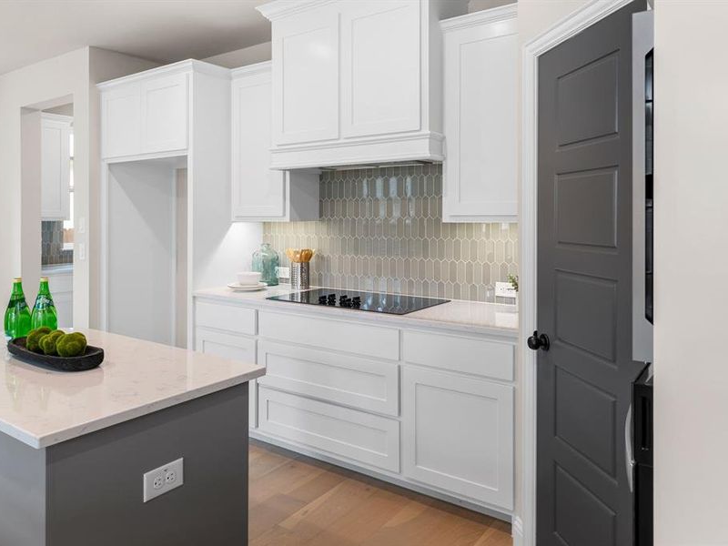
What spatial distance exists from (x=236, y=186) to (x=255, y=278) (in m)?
0.63

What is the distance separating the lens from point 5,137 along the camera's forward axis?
4.94 m

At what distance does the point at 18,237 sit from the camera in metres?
4.85

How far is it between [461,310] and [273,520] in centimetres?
135

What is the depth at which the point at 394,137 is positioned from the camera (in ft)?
9.31

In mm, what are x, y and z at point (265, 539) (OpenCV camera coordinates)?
(-425, 1146, 2403)

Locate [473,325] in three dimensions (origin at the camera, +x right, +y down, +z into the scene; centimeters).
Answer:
(49, 23, 252)

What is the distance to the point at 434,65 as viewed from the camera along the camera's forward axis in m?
2.76

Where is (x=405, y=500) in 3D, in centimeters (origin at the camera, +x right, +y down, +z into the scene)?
(20, 112, 278)

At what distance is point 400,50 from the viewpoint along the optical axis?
2789mm

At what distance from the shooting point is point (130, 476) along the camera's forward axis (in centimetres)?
145

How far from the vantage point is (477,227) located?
3.10m

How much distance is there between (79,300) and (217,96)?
1870 mm

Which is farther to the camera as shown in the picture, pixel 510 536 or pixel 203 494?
pixel 510 536

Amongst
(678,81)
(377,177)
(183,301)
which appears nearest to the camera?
(678,81)

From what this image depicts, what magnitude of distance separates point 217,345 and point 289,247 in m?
0.86

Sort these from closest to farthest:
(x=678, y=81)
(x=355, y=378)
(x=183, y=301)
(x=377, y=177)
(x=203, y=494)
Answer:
(x=678, y=81) → (x=203, y=494) → (x=355, y=378) → (x=377, y=177) → (x=183, y=301)

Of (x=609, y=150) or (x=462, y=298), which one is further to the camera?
(x=462, y=298)

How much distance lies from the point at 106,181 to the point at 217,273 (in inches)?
46.5

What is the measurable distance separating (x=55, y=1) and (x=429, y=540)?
3648 mm

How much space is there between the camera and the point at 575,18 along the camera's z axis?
5.84 ft

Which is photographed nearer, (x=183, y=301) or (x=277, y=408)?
(x=277, y=408)

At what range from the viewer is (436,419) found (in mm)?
2679
